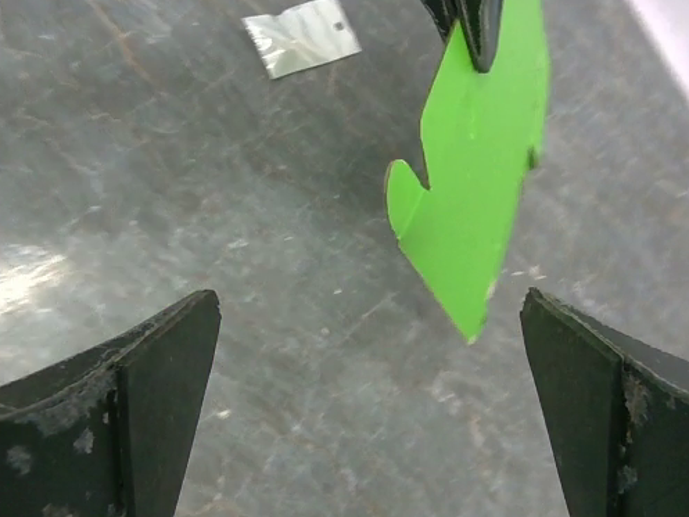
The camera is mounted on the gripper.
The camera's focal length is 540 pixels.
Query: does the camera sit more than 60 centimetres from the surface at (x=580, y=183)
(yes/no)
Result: No
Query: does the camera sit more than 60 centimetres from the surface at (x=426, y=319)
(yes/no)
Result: No
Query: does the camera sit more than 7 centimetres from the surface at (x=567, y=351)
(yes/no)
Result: Yes
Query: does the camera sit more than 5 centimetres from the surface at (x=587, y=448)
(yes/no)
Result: Yes
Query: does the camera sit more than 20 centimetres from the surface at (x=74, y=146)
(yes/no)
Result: Yes
